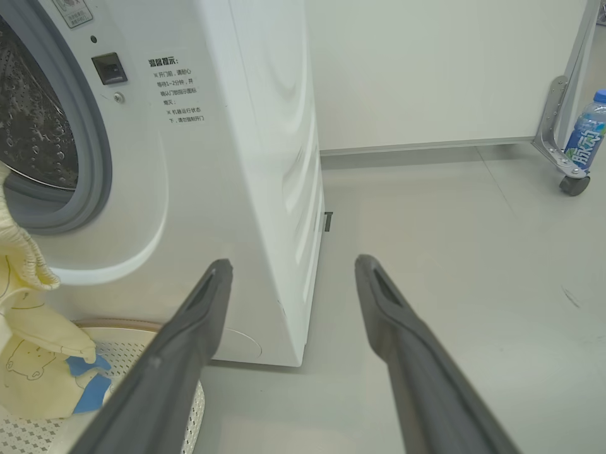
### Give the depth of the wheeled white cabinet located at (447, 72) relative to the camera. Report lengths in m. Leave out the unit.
0.753

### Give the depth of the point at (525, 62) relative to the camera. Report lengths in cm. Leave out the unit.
72.6

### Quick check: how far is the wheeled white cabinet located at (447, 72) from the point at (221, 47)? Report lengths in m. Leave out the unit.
0.723

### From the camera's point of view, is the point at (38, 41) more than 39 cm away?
no

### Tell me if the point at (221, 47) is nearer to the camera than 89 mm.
no

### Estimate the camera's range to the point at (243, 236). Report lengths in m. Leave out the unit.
0.306

